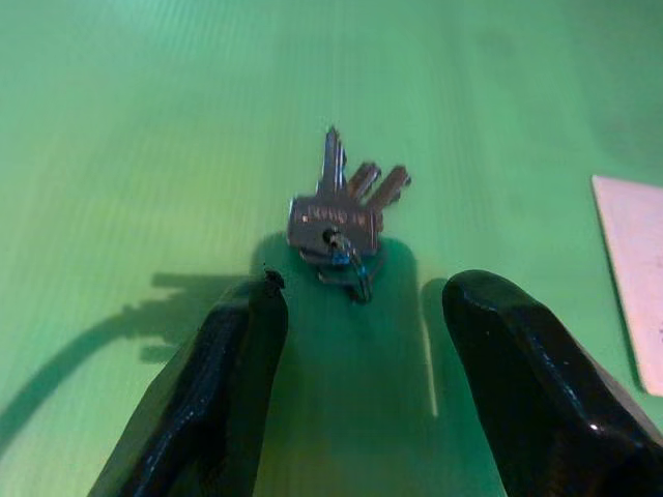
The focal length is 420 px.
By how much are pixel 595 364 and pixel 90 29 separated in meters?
0.19

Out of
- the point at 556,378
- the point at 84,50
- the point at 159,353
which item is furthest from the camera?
the point at 84,50

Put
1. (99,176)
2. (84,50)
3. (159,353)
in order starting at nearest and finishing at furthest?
(159,353)
(99,176)
(84,50)

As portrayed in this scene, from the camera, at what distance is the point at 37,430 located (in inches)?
3.69

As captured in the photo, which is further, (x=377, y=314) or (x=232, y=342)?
(x=377, y=314)

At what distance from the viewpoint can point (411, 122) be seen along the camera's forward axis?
15.4cm

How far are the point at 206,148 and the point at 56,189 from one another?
0.04 meters

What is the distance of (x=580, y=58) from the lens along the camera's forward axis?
191 millimetres

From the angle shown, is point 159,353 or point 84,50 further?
point 84,50

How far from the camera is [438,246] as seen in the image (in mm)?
130

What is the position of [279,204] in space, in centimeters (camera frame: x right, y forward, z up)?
(-1.7, 12.9, 1.4)

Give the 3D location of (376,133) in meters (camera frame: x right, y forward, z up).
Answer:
(0.014, 0.148, 0.042)

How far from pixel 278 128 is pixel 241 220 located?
0.04 meters

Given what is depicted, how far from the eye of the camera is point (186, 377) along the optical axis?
64 mm

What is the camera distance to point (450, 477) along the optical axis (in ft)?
0.33

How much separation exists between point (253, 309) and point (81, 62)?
0.12 m

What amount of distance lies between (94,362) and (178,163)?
0.06 m

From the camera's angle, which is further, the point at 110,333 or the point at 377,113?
the point at 377,113

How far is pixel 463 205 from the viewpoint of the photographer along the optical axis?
0.459 feet

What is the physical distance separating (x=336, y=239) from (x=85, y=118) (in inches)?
3.63

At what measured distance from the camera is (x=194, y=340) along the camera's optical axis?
75 millimetres

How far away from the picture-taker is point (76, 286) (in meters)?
0.11

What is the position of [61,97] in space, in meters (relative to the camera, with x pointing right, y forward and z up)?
(-0.090, 0.136, 0.050)
